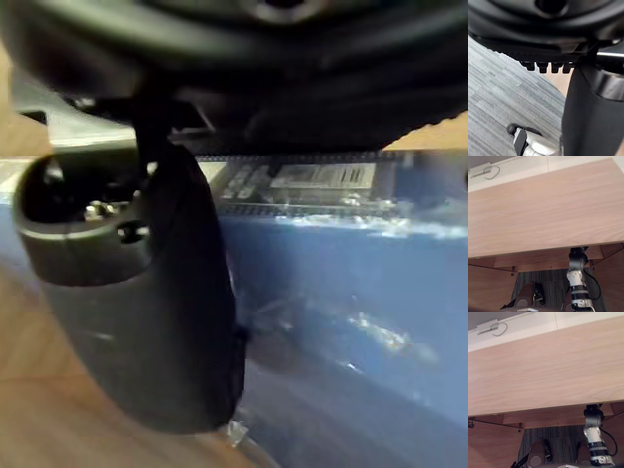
<question>In this picture, how far from the camera is the blue folder at (383, 292)? Roughly is fine.</question>
<answer>3 inches.</answer>
<question>Not the pixel distance, the real one: how far is the blue folder at (383, 292) from pixel (246, 408)? Roughly is fine.</question>
<answer>4 inches.</answer>
<question>For pixel (246, 408) and pixel (130, 156), how much farther from the camera is the first? Roughly is fine.</question>
<answer>3 inches.</answer>
<question>In this picture, how far from the camera is pixel (274, 199)? Roughly is fine.</question>
<answer>3 inches.</answer>
